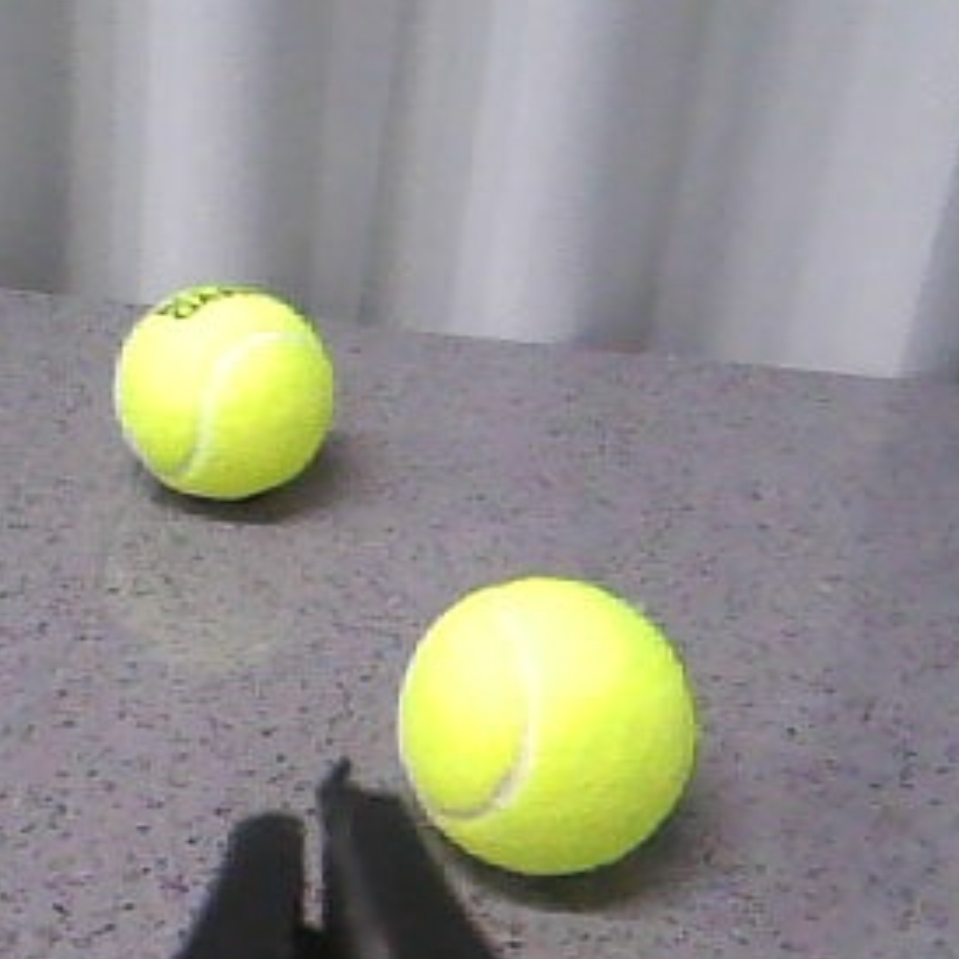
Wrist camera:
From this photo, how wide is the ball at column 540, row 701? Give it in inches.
2.6 inches.

